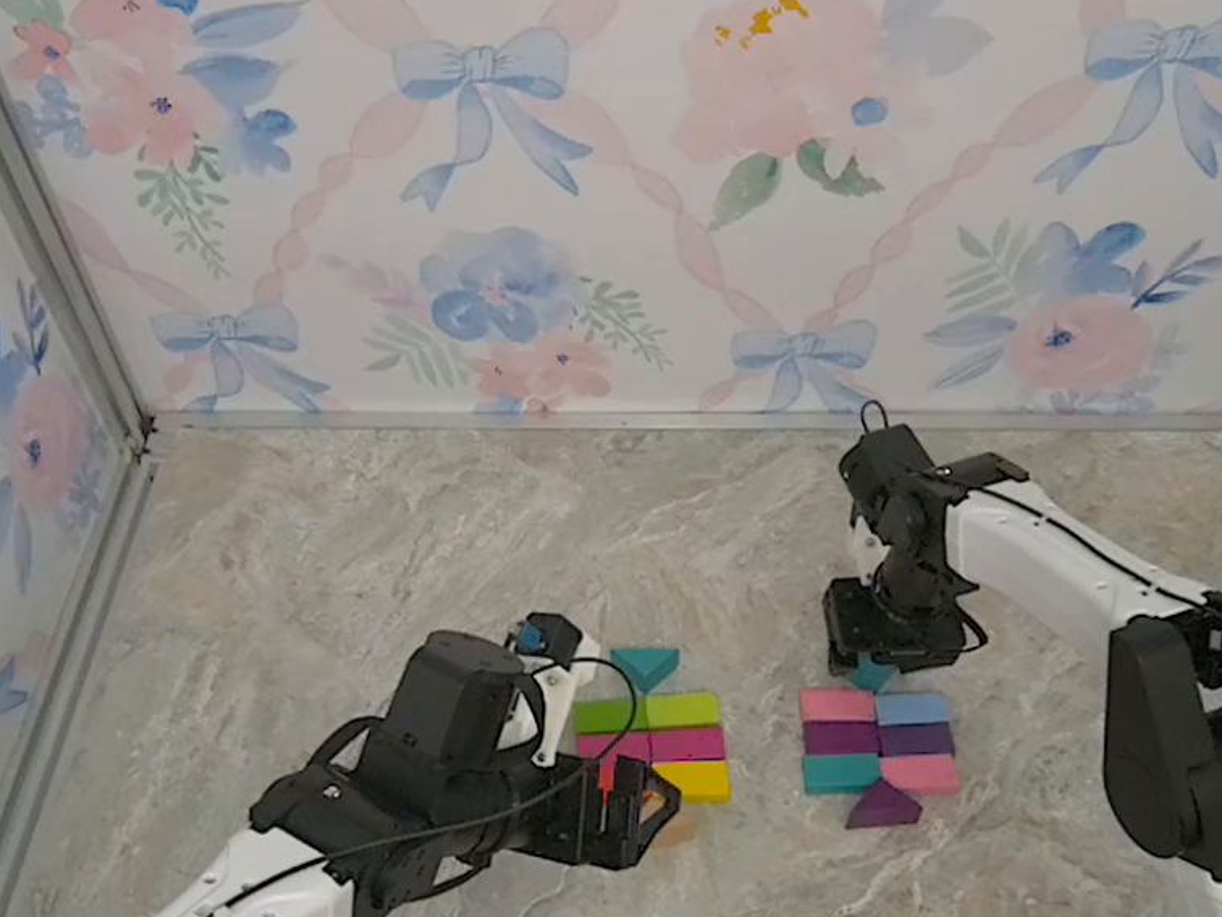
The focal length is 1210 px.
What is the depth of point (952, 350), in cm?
120.6
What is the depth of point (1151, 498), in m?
1.18
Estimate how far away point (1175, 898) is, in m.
0.65
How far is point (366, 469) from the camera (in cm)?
119.9
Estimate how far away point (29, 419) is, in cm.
109.0
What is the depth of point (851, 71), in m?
0.98
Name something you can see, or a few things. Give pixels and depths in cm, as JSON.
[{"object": "teal rectangular block", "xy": [823, 773], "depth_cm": 98.7}, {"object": "purple block", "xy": [825, 736], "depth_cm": 99.8}, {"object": "lime green block", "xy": [669, 710], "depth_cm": 101.1}]
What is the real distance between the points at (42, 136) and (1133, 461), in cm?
105.0
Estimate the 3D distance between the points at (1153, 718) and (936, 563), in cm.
22.6
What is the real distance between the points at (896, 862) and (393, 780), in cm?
46.0
